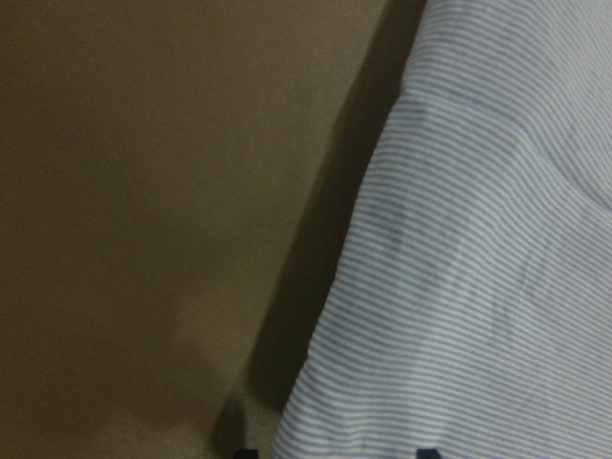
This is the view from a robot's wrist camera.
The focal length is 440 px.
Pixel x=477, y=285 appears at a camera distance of 16 centimeters.
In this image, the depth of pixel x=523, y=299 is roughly 18 centimeters.
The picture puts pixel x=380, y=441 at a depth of 15 centimeters.
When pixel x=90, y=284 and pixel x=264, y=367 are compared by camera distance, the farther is pixel x=264, y=367.
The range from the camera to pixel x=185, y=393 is 14 centimeters.
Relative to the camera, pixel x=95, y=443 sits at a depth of 13 centimeters.
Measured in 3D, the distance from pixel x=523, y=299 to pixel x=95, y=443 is 16 centimeters.
